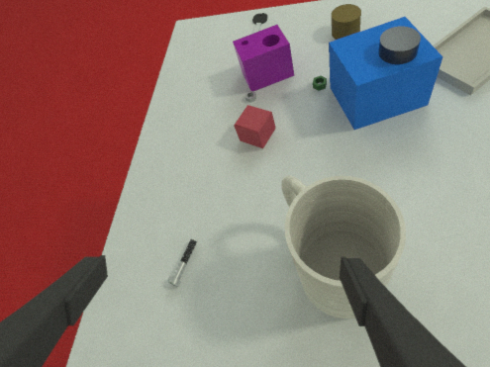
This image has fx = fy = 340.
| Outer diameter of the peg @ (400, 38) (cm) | 3.6 |
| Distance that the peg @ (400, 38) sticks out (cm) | 1.6 |
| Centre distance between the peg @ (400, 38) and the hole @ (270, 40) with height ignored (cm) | 14.9 |
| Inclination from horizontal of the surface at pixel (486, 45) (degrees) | 0 |
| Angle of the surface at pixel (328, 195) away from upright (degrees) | 0 |
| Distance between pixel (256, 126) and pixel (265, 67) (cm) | 9.4 |
